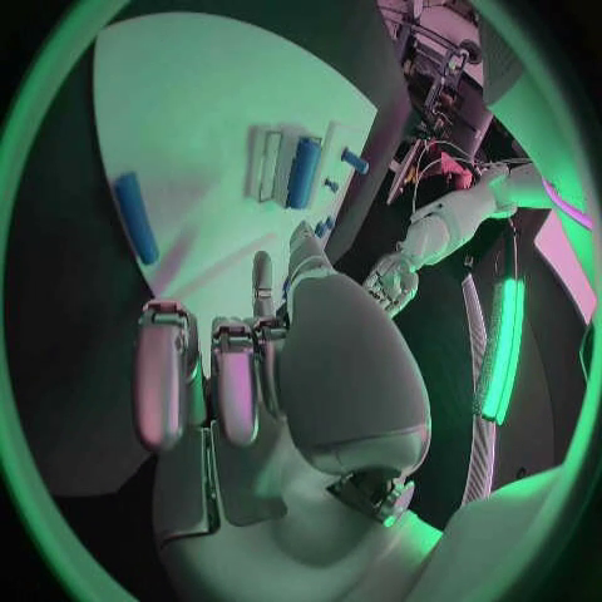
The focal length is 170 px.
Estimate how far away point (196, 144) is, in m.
0.083
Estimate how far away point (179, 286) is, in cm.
13.9
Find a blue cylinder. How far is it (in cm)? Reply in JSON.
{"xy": [304, 168], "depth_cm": 14.5}
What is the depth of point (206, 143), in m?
0.088
